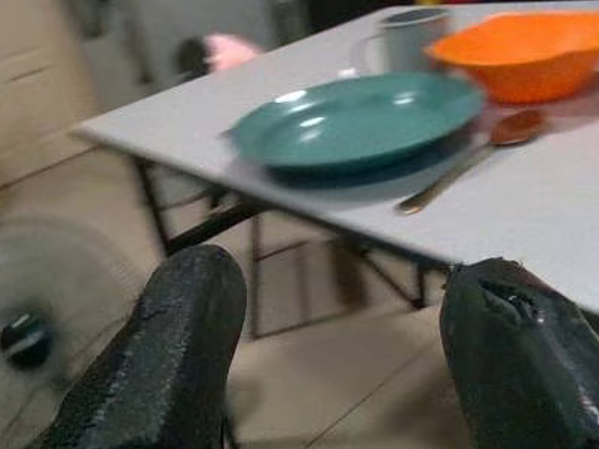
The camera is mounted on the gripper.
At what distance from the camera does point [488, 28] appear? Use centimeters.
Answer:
63.8 cm, roughly.
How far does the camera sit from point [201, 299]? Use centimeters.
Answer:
Depth: 7.9 cm.
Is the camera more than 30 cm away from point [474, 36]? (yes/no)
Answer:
yes
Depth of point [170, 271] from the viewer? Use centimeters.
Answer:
Close to 8.5 cm.
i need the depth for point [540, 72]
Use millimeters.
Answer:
Its depth is about 521 mm.
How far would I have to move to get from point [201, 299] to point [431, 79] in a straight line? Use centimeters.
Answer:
It's about 53.7 cm.
